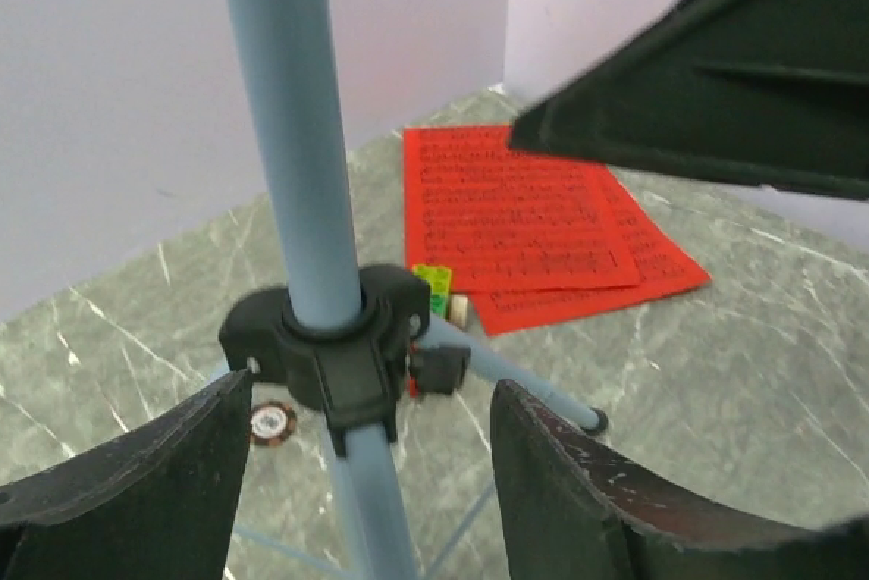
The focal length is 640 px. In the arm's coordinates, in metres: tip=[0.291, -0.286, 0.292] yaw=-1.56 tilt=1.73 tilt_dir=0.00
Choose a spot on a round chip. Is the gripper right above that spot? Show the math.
Round chip: pixel (270, 413)
Spot straight below the gripper: (377, 470)
Gap right in the picture: about -0.099 m
Gap up in the picture: about 0.206 m
Picture right, in the arm's axes = (cos(yaw), sin(yaw)) = (cos(-1.56), sin(-1.56)) = (0.011, -1.000)
Picture up, in the arm's axes = (-sin(yaw), cos(yaw)) = (1.000, 0.011)
Move = gap right * picture right + gap up * picture up = -0.099 * (0.011, -1.000) + 0.206 * (1.000, 0.011) = (0.205, 0.101) m
Target = tip + move = (0.291, -0.286) + (0.205, 0.101) = (0.496, -0.185) m
Distance to move = sqrt(0.205^2 + 0.101^2) = 0.229 m
Lined up (within 0.02 m)? 0.229 >= 0.02, so no
